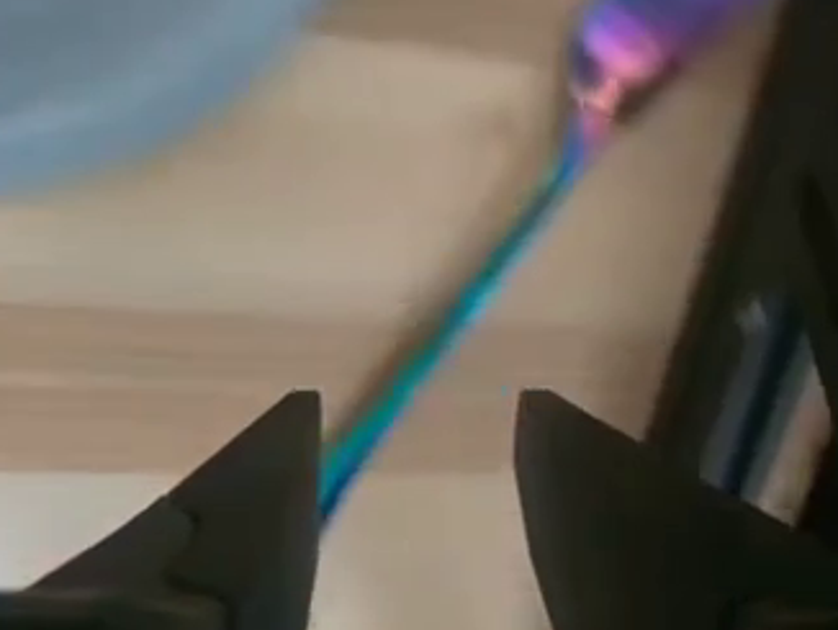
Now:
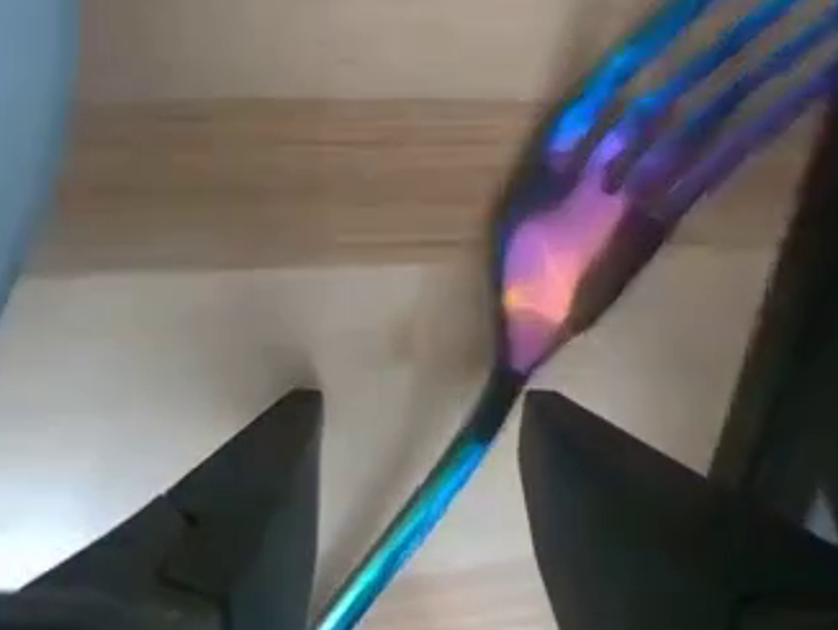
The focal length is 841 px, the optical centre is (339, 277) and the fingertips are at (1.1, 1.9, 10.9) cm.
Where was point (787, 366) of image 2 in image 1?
[756, 179]
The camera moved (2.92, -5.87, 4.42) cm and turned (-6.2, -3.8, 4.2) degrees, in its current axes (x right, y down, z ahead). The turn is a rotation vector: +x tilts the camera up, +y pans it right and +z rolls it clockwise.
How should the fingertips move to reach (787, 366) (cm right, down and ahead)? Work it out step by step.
In image 1: (756, 179)
Lens distortion: small
Corrected for the turn = (756, 179) rotated by (6.2, 3.8, -4.2) degrees = (825, 45)
Shift in y = 45 - 366 = -321 px
Pixels from centre = 45 - 277 = -232 px
Depth = (focal length * move down - pixels from centre * move ahead) / shift = (841 * (-5.87) - (-232) * 4.42) / (-321) = (-4936.67 - (-1025.44)) / (-321) = -3911.23 / (-321) = 12.2 cm
Right of the camera = (x - centre x) * depth / focal length = (787 - 339) * 12.2 / 841 = 6.5 cm
Down from the camera = (y - centre y) * depth / focal length = (366 - 277) * 12.2 / 841 = 1.3 cm
From the fingertips = (right, down, depth) - fingertips = (6.5, 1.3, 12.2) - (1.1, 1.9, 10.9) = (5.4, -0.6, 1.3) cm
Between the fingers? no
